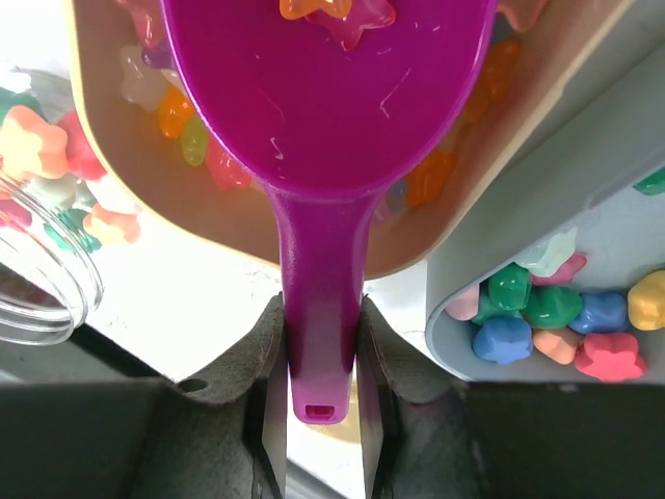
Quick one: depth of point (628,358) in centimetres? No need to be exact. Number only. Answer: 15
Which one is closer up, point (36,152) or point (280,342)? Answer: point (280,342)
Point (614,297) is how far from the camera in centimetres? No need to be exact. Number only. Answer: 16
Looking at this photo, what's the depth of point (123,279) in centimetres? No need to be exact. Number only. Answer: 23
Can you tell how far point (140,316) is from the camera in centimetres? No need to be exact. Number only. Answer: 26
